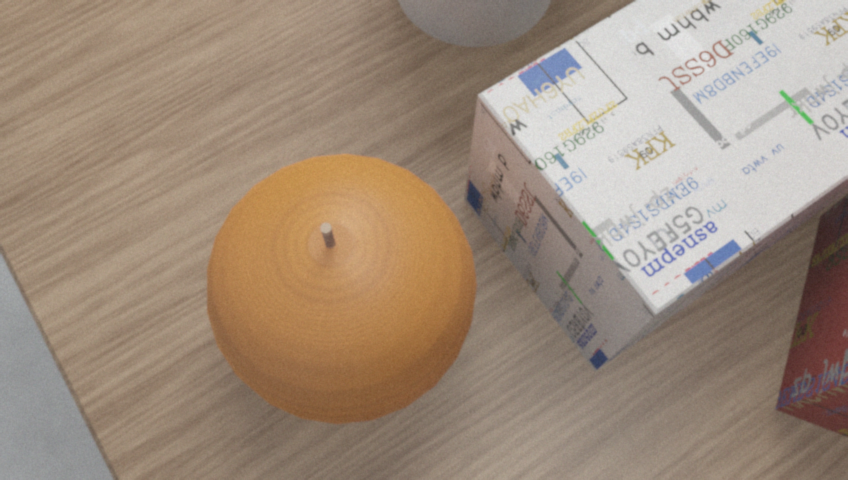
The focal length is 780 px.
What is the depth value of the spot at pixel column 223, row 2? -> 11.5 inches
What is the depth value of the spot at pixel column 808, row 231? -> 10.3 inches
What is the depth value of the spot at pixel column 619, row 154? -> 7.6 inches
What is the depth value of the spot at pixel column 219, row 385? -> 9.5 inches
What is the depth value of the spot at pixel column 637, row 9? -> 8.3 inches
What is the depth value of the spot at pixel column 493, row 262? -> 10.1 inches
